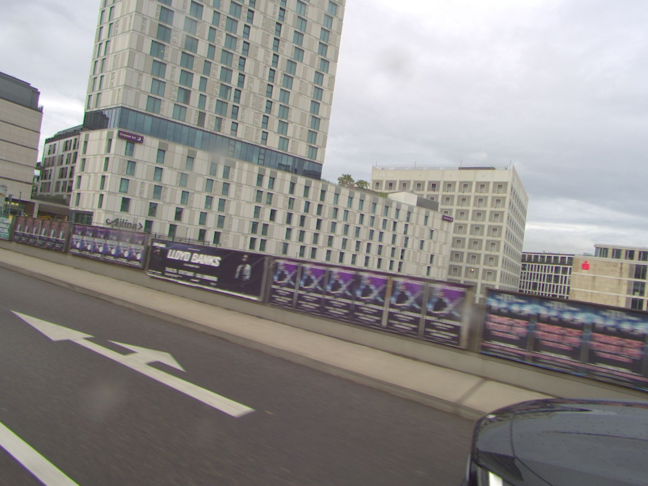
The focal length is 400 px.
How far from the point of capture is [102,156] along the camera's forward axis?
66572 mm

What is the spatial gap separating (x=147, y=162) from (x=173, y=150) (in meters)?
4.53

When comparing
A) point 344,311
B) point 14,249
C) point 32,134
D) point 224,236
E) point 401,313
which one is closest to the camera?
point 401,313

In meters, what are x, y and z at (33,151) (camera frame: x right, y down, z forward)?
(-55.30, -16.72, 78.60)

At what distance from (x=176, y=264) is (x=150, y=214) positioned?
209ft

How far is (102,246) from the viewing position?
438 inches

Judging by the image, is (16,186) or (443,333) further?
(16,186)

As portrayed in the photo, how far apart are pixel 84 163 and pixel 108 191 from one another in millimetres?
10909

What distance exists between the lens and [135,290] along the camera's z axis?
31.2ft

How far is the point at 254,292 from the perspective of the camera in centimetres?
793

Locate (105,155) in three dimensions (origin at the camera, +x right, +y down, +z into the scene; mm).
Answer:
(-35024, -13514, 65932)

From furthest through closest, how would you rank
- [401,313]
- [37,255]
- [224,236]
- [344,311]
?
[224,236], [37,255], [344,311], [401,313]

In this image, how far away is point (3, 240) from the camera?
1478cm

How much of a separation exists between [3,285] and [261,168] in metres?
69.1

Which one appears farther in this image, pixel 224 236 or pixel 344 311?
pixel 224 236

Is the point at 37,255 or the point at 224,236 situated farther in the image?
the point at 224,236

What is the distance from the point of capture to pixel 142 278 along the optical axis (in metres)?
10.1

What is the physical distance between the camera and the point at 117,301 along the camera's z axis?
26.1 ft

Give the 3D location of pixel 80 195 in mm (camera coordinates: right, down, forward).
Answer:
(-41232, -7789, 69445)

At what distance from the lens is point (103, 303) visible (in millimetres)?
8068

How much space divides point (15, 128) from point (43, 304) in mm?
88678

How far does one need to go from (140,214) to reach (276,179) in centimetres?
2448

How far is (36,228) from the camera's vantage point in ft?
43.9
